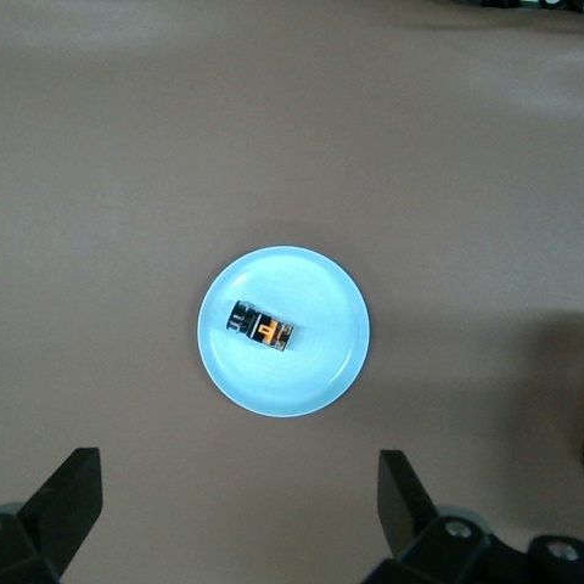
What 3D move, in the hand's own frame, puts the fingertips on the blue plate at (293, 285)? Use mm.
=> right 37, up 44, forward 365
